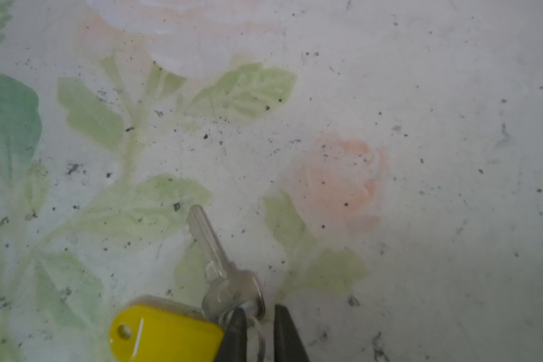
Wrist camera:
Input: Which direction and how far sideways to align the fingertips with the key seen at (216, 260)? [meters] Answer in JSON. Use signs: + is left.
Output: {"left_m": 0.017}
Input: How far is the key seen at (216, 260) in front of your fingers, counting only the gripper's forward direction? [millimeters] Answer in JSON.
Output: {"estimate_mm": 26}
